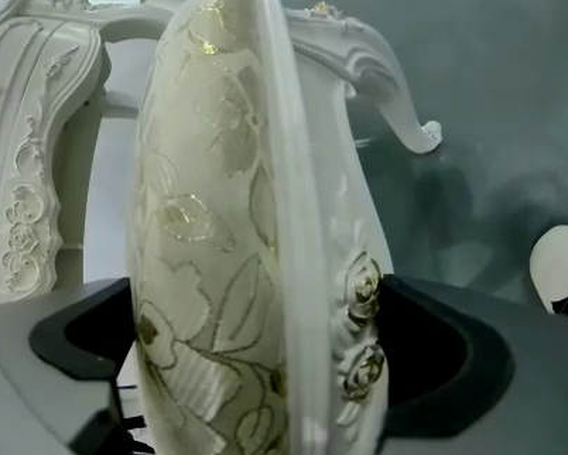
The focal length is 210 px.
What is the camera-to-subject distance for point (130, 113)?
1.658 feet

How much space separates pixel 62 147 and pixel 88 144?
0.075 meters

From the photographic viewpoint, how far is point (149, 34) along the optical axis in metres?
0.267

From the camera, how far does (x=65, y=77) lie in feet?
0.527

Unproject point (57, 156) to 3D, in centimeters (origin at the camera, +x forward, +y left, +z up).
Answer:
(34.8, 58.1, 15.1)

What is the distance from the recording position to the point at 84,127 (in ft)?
1.341

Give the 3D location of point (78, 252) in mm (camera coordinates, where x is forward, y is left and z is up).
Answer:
(400, 500, -92)

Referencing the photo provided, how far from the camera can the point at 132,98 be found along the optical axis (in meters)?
0.490

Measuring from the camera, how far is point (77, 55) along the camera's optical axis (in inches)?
6.36

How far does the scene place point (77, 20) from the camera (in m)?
0.157

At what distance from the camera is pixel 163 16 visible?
25.2 cm
